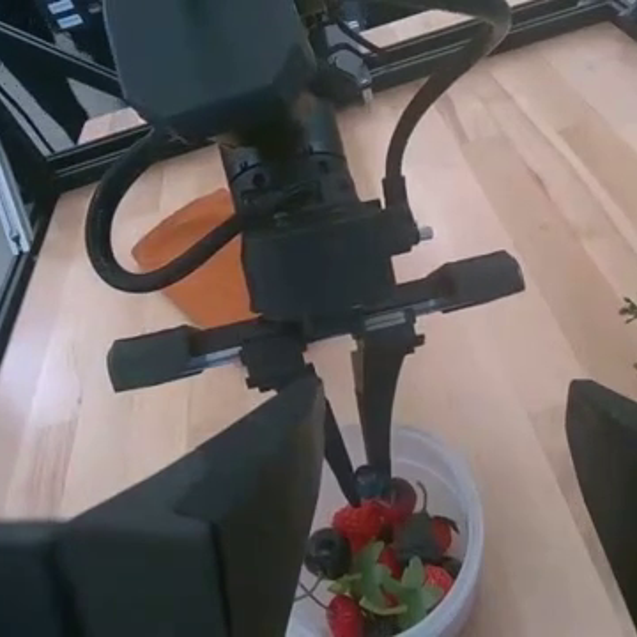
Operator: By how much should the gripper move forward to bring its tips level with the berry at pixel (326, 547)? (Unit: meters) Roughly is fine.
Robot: ~0.14 meters.
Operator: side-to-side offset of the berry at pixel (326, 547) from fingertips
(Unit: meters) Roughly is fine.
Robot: Left: 0.05 meters.
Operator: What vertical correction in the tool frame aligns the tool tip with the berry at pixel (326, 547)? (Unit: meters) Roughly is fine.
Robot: Down: 0.16 meters.
